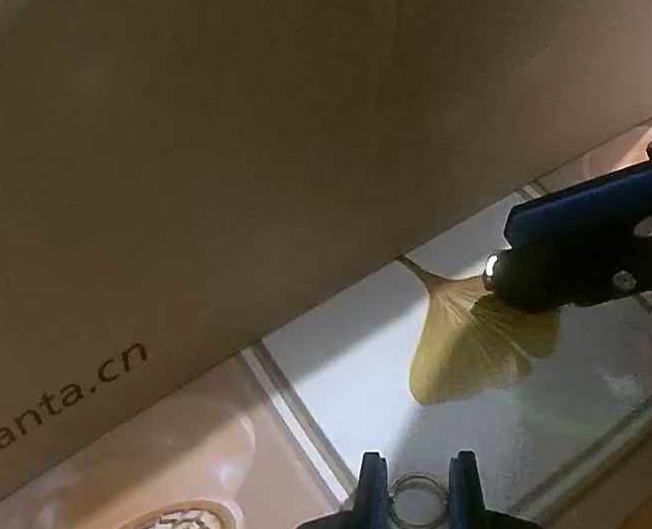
[request] Estimate depth: the point at x=508, y=104. [millimeters] Roughly is fine. Don't use digits.
[reply] one hundred forty-seven millimetres
[request] Give the 3D distance separating the point at x=362, y=28 and the point at x=633, y=503. [millimeters] Roughly is fine. Don't use digits.
[reply] one hundred thirteen millimetres
[request] the depth at the point at x=171, y=390 in millimeters? Roughly is fine. Don't use digits.
[reply] one hundred forty-five millimetres
[request] What distance is the point at x=362, y=28 from the camera at in millimeters? Roughly is fine. Don't use digits.
[reply] one hundred six millimetres
[request] Are the camera and the point at x=582, y=455 less than 300 millimetres apart?
[reply] yes
